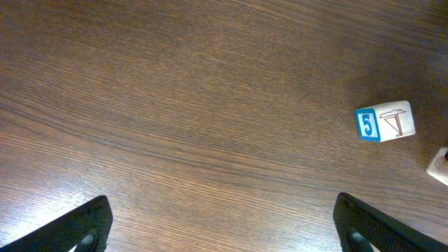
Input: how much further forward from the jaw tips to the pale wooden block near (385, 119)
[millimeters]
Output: 106 mm
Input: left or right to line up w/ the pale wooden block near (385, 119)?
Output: right
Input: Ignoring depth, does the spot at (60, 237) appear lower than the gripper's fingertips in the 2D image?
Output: yes
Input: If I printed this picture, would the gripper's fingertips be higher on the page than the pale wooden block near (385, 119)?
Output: no
